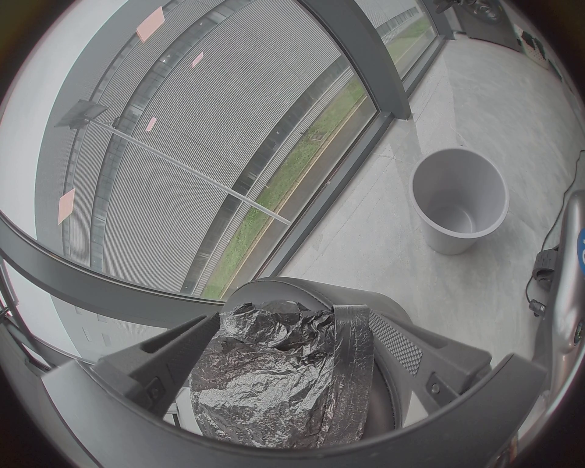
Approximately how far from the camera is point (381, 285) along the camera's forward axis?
1.579 feet

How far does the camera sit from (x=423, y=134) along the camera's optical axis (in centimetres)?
49.9

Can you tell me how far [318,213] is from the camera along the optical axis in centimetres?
73.6

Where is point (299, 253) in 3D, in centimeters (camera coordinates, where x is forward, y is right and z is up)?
(78.3, 3.7, -9.1)

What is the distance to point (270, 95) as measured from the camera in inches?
17.52

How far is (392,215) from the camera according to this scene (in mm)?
530

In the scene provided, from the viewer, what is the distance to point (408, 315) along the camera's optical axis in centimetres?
38.1

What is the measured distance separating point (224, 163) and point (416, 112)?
947 millimetres

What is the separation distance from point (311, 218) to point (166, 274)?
0.74 metres

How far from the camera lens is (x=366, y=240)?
1.886 feet

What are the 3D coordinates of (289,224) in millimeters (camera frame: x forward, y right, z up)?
(787, -15, 53)

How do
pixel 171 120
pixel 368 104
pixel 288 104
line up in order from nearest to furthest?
pixel 171 120
pixel 288 104
pixel 368 104

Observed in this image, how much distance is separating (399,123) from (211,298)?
1385mm

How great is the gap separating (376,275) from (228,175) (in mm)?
643

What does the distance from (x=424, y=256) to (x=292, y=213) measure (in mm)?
577

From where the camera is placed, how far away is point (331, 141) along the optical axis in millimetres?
652

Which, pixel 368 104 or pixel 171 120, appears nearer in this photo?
pixel 171 120

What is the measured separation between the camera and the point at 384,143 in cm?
63.4

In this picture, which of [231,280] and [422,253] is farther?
[231,280]

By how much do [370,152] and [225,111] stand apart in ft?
2.17

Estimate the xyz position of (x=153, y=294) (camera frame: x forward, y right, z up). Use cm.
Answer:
(58.3, -67.0, -28.7)

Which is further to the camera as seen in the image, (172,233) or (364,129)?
(364,129)

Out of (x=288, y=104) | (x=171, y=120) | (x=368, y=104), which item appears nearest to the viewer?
(x=171, y=120)
